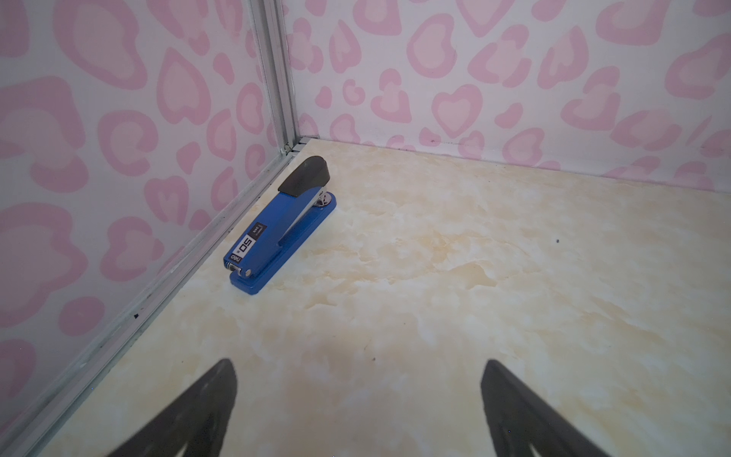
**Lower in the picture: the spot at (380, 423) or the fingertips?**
the spot at (380, 423)

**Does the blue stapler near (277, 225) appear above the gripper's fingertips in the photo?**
yes

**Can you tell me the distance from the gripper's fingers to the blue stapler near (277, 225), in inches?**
6.8

